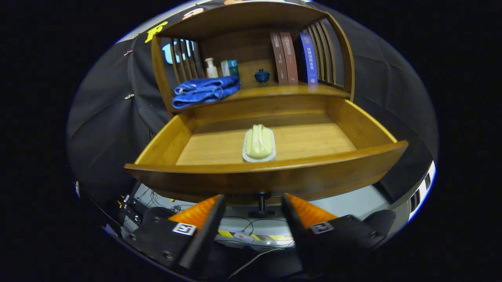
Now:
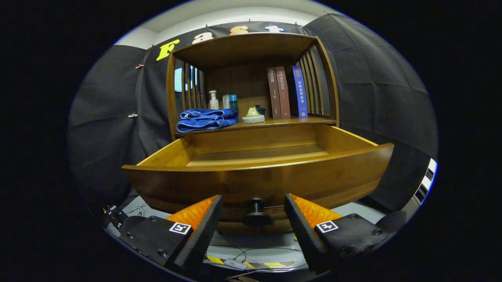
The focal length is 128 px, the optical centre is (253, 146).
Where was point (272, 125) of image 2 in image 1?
[277, 95]
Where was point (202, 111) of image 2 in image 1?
[198, 82]
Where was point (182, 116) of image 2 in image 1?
[177, 91]
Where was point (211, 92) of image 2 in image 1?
[208, 60]
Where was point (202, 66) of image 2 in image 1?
[194, 37]
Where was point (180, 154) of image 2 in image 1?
[181, 132]
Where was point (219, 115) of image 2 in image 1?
[217, 85]
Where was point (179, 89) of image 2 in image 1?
[171, 62]
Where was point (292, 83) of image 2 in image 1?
[300, 50]
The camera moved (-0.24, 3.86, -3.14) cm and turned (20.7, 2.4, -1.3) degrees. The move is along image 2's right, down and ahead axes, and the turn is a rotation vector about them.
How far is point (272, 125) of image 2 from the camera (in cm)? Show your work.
Match in image 1: (277, 95)
Lens distortion: too large to triangulate
Depth ≈ 35.1 cm
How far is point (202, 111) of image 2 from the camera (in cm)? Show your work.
Match in image 1: (198, 82)
Lens distortion: too large to triangulate
Depth ≈ 45.2 cm
